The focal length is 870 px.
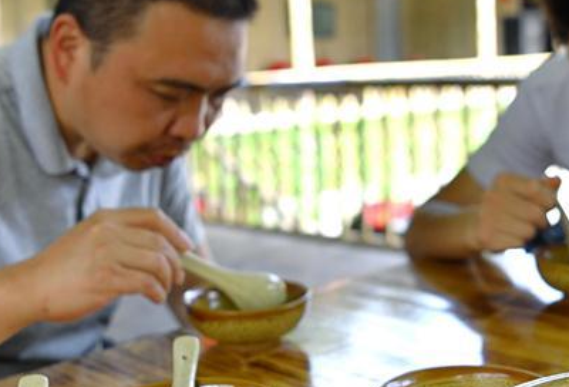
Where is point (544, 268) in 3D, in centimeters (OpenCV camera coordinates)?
(48, 14, 158)

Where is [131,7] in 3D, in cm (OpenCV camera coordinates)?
(-26, -31, 150)

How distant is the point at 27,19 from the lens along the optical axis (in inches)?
448

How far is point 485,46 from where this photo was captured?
39.7 feet

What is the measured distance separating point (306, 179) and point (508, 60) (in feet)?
17.6

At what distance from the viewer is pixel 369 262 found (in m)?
4.98

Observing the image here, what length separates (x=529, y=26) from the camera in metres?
16.0

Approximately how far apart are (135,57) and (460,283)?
30.5 inches

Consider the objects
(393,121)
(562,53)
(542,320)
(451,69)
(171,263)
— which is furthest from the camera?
(451,69)

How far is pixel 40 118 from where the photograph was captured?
5.55ft

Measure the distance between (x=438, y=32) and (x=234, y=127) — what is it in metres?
10.8

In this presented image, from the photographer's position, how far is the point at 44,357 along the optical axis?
173cm

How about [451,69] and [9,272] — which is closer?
[9,272]

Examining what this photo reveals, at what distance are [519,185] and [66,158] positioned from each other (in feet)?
2.89

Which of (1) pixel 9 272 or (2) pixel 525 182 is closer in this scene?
(1) pixel 9 272

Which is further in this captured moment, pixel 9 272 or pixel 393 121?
pixel 393 121

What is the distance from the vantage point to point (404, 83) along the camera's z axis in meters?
4.64

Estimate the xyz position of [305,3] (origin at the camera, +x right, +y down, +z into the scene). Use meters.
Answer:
(0.23, -2.04, 9.44)

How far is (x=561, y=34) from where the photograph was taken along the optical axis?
176 centimetres

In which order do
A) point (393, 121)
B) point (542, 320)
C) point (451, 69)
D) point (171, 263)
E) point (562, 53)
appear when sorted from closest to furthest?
point (171, 263) → point (542, 320) → point (562, 53) → point (393, 121) → point (451, 69)

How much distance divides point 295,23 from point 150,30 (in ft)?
26.3

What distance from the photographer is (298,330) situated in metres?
1.51

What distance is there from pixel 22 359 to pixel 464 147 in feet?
13.4
